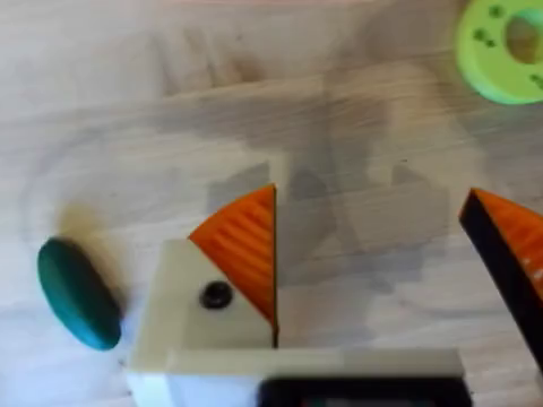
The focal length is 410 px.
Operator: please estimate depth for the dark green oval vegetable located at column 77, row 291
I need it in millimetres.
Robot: 289 mm
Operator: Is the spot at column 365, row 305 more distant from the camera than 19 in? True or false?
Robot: false
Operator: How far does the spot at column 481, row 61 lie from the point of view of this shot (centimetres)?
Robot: 31.2 cm
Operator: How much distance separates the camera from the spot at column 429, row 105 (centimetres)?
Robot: 32.1 cm
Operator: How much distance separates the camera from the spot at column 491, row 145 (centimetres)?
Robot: 32.6 cm
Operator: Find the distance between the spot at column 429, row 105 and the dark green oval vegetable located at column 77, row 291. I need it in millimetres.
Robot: 295 mm
